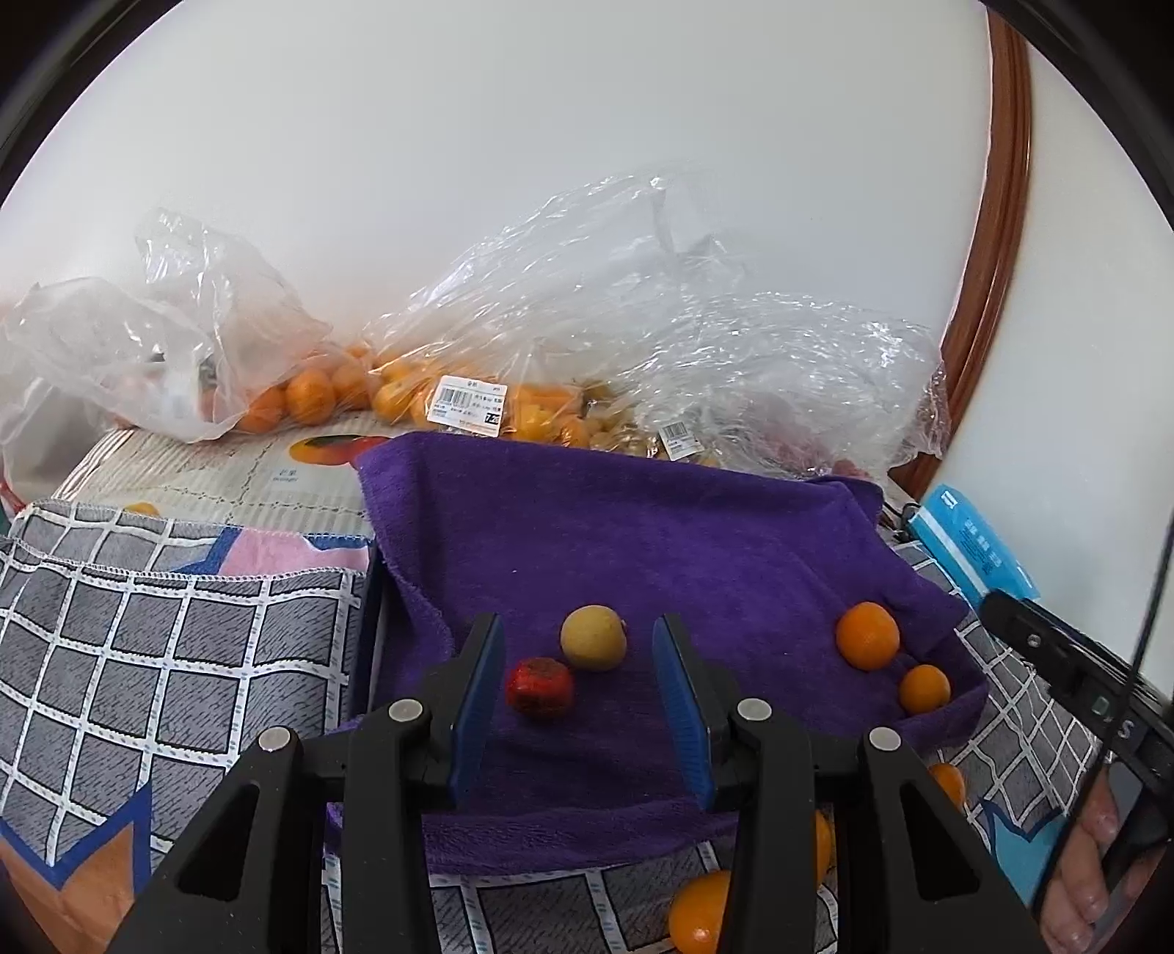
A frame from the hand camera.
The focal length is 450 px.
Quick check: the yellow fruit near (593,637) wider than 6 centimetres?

No

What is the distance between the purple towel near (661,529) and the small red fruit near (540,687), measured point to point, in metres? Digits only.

0.153

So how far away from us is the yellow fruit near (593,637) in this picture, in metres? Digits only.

0.170

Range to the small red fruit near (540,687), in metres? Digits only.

0.148

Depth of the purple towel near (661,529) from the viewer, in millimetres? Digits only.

277

